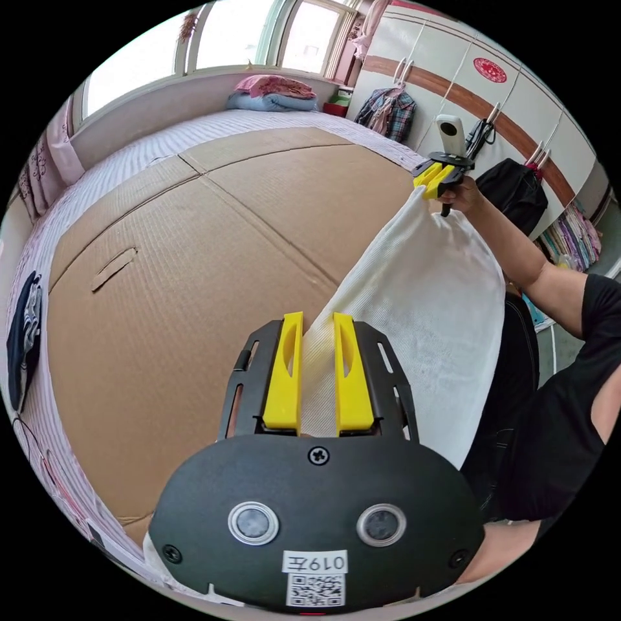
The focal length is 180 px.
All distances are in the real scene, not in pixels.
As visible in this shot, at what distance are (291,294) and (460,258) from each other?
17.21 inches

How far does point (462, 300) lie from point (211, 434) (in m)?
0.482

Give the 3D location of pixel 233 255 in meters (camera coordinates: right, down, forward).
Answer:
(-0.126, -0.098, 0.268)

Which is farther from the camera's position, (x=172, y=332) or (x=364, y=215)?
(x=364, y=215)

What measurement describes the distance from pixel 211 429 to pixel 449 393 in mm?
339

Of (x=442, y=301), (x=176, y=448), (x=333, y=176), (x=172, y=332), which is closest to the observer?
(x=176, y=448)

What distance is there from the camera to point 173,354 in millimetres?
192

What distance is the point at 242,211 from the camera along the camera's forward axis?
310 mm

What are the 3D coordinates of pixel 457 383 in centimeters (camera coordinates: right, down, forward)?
(23.9, 11.2, 23.1)

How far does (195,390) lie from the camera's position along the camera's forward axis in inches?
7.14

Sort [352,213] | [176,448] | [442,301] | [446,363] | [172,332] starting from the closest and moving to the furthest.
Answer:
[176,448] < [172,332] < [446,363] < [442,301] < [352,213]

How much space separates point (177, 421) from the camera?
160 millimetres

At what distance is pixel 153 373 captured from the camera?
17.6 centimetres

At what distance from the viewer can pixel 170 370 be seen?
18.4 centimetres

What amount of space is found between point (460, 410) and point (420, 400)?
0.309ft

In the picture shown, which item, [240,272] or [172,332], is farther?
[240,272]

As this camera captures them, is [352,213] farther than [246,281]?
Yes

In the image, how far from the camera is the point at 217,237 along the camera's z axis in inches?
10.86

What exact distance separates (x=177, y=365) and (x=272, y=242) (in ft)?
0.779

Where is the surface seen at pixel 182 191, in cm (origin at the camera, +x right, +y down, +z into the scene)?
(-31.7, -30.4, 31.4)

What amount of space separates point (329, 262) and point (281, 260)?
77 millimetres

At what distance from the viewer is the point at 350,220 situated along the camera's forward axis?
34.7 cm

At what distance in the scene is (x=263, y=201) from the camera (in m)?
0.332
